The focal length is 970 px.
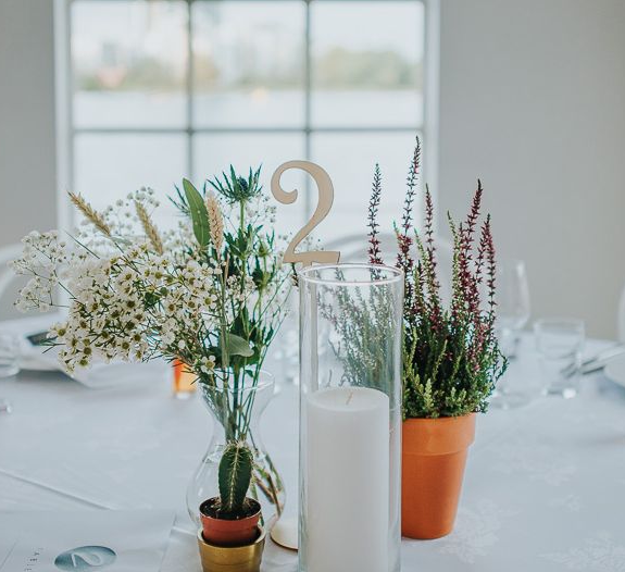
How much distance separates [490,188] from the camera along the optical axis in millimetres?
3169

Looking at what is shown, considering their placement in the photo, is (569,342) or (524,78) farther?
(524,78)

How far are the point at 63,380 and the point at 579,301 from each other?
1992 mm

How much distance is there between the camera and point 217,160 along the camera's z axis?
3.38m

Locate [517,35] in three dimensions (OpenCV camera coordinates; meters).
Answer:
(0.65, -0.80, 3.11)

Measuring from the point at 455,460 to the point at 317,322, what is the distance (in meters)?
0.26

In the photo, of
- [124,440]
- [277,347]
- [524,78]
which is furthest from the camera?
[524,78]

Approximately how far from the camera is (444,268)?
270 centimetres

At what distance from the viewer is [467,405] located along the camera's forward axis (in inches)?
40.4

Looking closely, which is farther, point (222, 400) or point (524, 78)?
point (524, 78)

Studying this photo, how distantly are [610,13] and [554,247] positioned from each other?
75 cm

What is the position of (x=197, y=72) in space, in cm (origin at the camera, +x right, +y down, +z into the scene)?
(-39, -72, 331)

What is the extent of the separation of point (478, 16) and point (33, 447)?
225cm

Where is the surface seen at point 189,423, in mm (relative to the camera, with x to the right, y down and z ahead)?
(-186, 209, 1470)

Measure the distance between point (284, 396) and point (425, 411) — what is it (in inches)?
25.5

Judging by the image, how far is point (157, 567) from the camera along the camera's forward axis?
949 millimetres

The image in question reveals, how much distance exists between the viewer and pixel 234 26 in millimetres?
3309

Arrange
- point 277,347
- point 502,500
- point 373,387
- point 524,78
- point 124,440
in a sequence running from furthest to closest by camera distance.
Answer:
point 524,78 > point 277,347 > point 124,440 > point 502,500 > point 373,387

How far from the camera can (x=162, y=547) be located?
3.28ft

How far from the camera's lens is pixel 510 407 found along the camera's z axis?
1546mm

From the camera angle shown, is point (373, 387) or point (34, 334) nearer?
point (373, 387)

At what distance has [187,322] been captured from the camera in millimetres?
922
